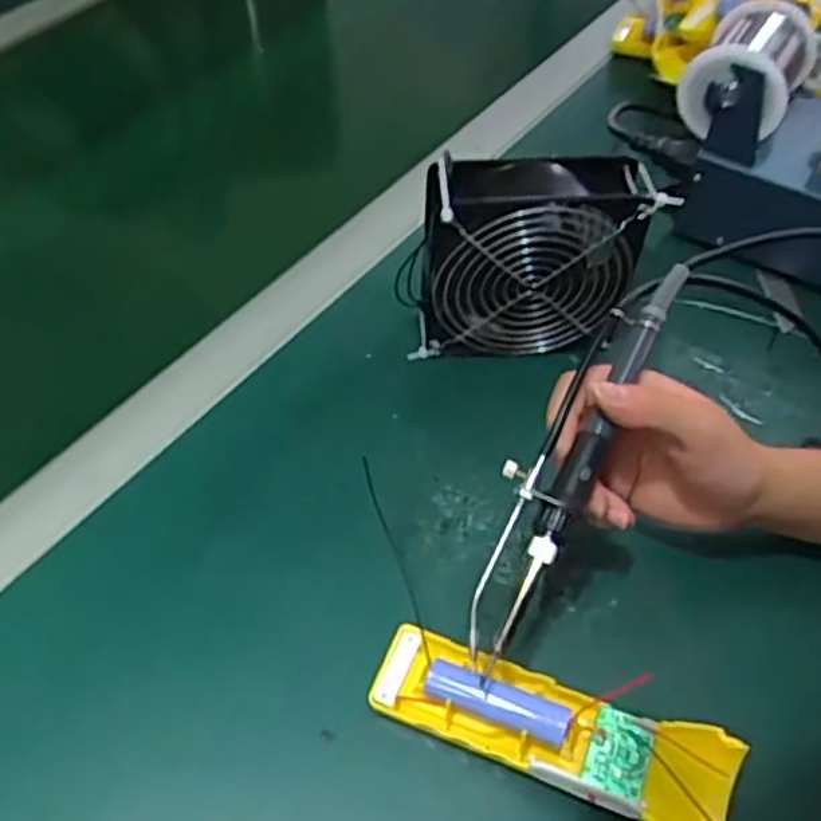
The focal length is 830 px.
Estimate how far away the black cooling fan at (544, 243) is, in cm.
50.1
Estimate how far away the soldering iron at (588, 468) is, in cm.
38.3
